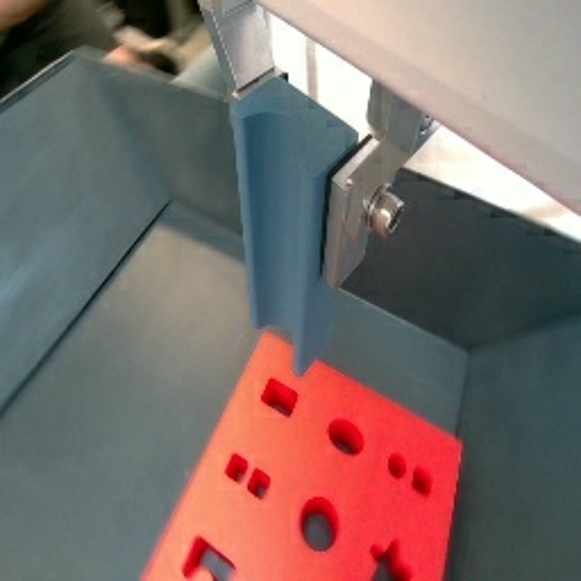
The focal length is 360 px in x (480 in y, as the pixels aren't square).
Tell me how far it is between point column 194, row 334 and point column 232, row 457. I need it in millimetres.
Around 162 mm.
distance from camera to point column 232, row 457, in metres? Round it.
Around 0.35 m.
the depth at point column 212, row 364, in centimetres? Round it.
Around 46 cm.
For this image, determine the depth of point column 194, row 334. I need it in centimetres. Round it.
Around 48 cm.
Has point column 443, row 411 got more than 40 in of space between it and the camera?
No.
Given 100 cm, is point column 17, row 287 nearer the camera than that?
Yes.
